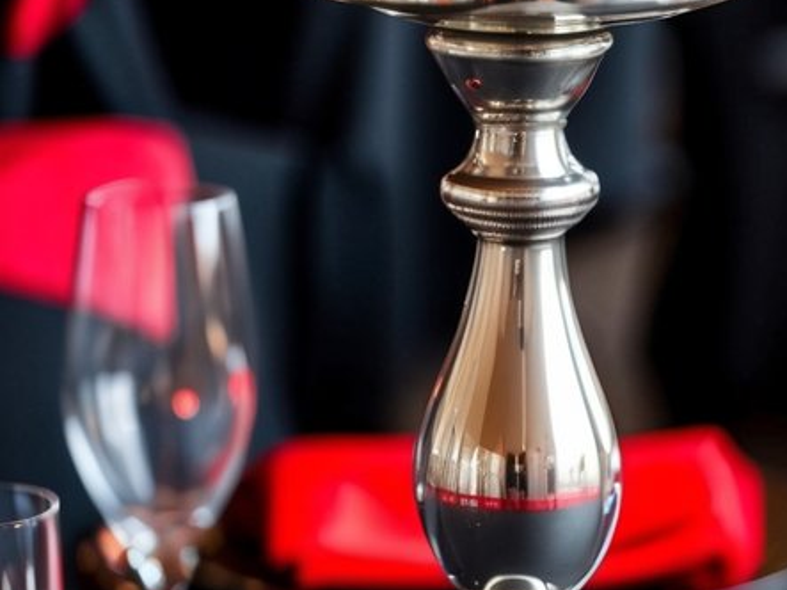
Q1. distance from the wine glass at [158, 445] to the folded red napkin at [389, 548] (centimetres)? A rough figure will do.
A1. Somewhere around 10 cm.

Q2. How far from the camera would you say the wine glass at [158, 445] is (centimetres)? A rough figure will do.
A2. Roughly 129 cm from the viewpoint.

